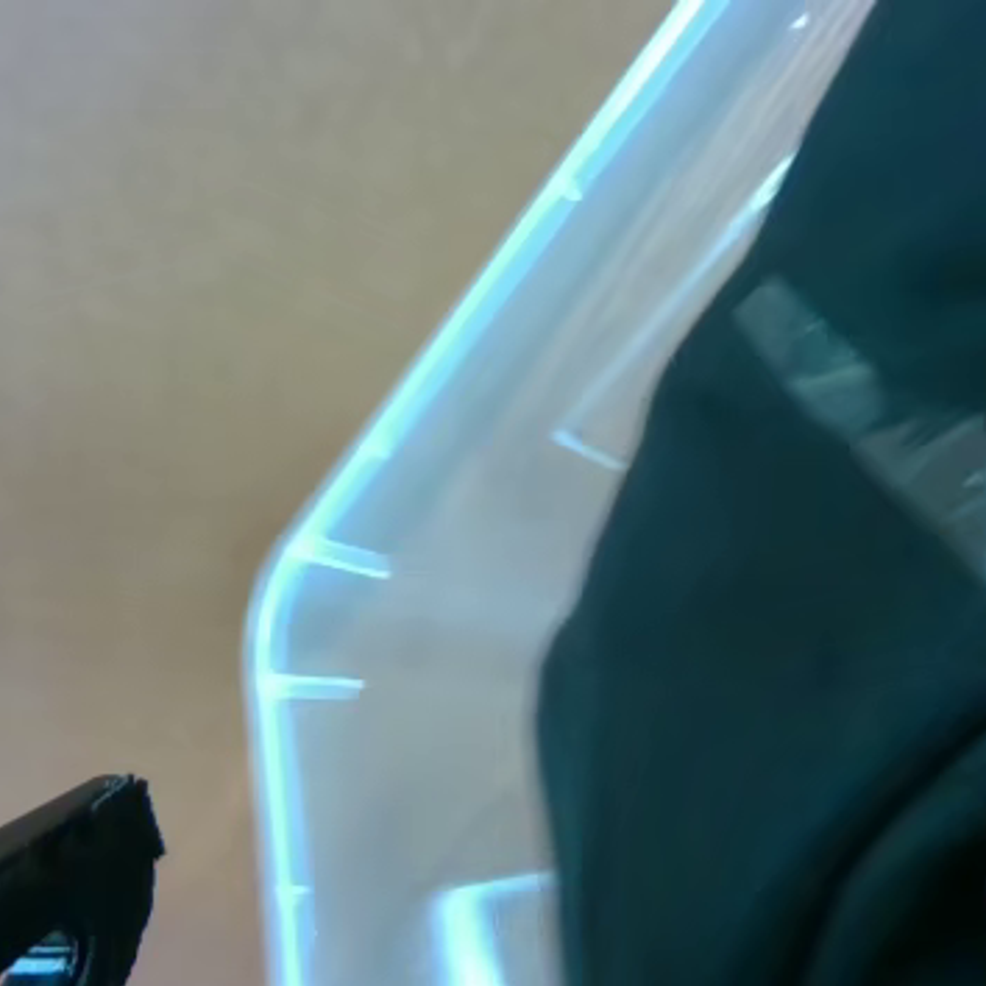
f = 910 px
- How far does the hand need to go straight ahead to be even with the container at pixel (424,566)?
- Close to 15.2cm.
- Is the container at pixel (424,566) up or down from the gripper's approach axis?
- It's down in the gripper's frame.
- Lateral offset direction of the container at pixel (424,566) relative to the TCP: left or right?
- Left, I think.
